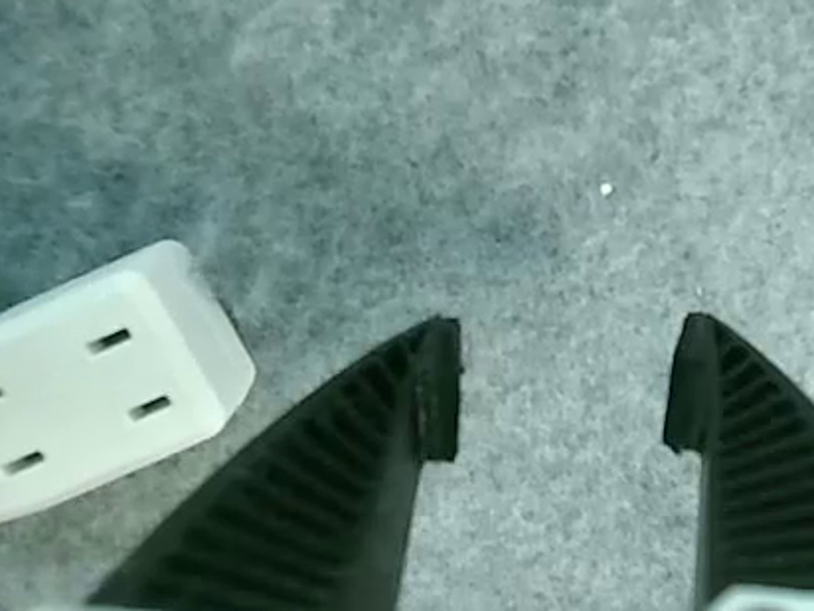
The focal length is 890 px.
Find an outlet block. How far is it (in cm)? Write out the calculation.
Position in the image: (64, 380)
Edges: (19, 305), (100, 486)
Size in pixels = √((100 - 19)² + (486 - 305)²) = 198 px
Physical size ≈ 2.9 cm
Depth = focal length · physical size / size in pixels = 890 · 2.9 / 198 = 13.0 cm
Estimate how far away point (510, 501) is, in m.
0.157
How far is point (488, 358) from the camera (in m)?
0.152
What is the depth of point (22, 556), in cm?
15.6
